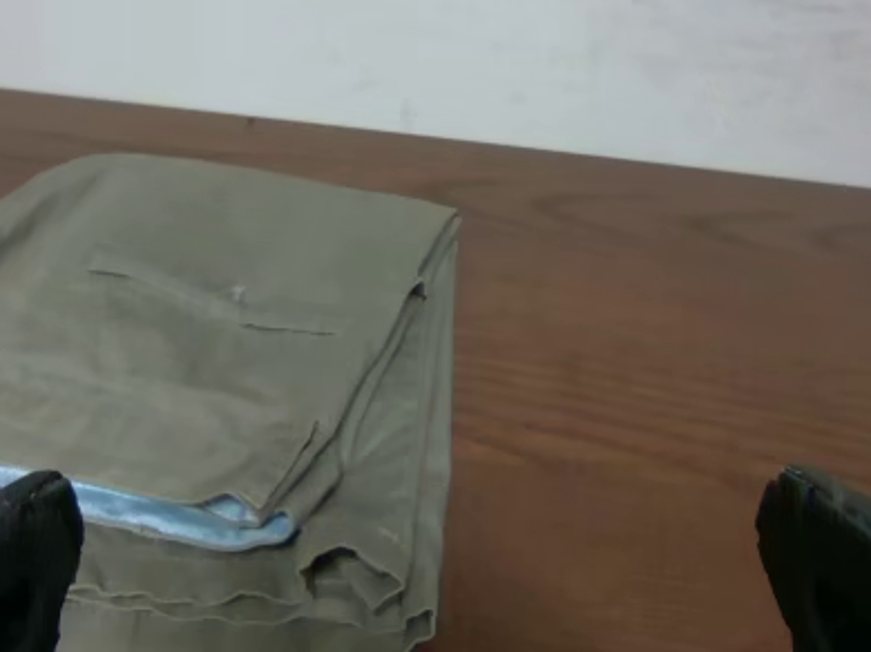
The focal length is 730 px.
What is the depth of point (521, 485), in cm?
30.8
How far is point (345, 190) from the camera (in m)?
0.449
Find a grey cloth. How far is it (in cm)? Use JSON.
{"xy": [166, 336], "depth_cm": 32.4}
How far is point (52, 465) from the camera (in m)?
0.256
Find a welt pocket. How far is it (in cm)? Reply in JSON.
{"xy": [222, 304], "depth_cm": 35.0}
